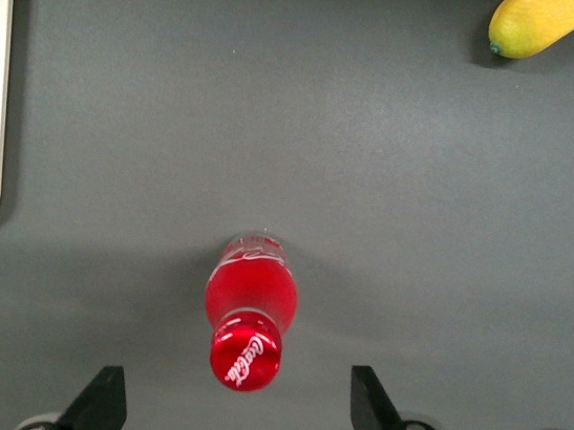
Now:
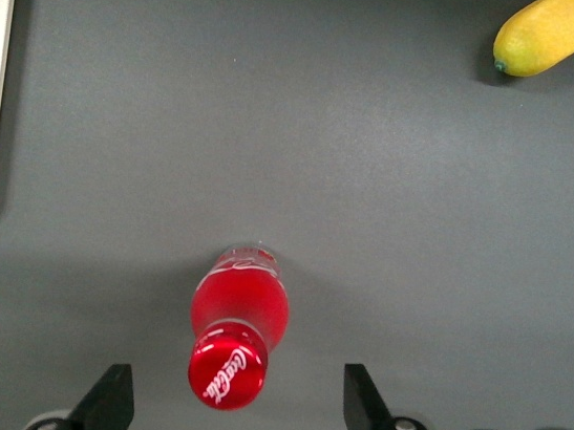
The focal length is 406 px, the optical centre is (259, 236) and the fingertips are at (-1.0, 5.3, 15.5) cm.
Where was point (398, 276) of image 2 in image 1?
[399, 257]
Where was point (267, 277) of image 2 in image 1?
[276, 266]
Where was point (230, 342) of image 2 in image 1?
[247, 330]
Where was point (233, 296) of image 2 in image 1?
[247, 286]
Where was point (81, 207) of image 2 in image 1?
[90, 201]
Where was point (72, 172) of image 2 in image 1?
[80, 168]
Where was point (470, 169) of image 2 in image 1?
[467, 151]
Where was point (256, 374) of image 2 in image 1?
[272, 359]
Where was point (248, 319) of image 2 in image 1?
[262, 308]
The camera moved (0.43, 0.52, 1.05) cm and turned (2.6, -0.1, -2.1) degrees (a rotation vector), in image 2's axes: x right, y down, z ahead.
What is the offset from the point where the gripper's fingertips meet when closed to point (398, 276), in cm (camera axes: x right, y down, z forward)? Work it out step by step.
Same point in image 1: (399, 257)
Lens distortion: small
With the camera's turn undone = (399, 257) rotated by (-2.6, 0.1, 2.1) degrees = (399, 281)
Parallax in y = 281 − 276 = 5 px, too small to triangulate
Estimated depth ≈ 32.4 cm
Right of the camera = (x − centre x) × depth ÷ focal length = (398 − 259) × 32.4 ÷ 406 = 11.1 cm
Down from the camera = (y − centre y) × depth ÷ focal length = (276 − 236) × 32.4 ÷ 406 = 3.2 cm
Offset = (right, down, depth) − fingertips = (11.1, 3.2, 32.4) − (-1.0, 5.3, 15.5) = (12.1, -2.1, 16.9) cm
Is that point where the fingertips would close? no
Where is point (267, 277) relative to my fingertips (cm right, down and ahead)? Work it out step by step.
Same point in image 1: (276, 266)
Lens distortion: small
With the camera's turn undone = (276, 266) rotated by (-2.6, 0.1, 2.1) degrees = (275, 285)
Parallax in x = 275 − 267 = 8 px, too small to triangulate
Estimated depth ≈ 21.0 cm
Right of the camera = (x − centre x) × depth ÷ focal length = (267 − 259) × 21.0 ÷ 406 = 0.4 cm
Down from the camera = (y − centre y) × depth ÷ focal length = (277 − 236) × 21.0 ÷ 406 = 2.1 cm
Offset = (right, down, depth) − fingertips = (0.4, 2.1, 21.0) − (-1.0, 5.3, 15.5) = (1.4, -3.2, 5.5) cm
Is that point where the fingertips would close? no
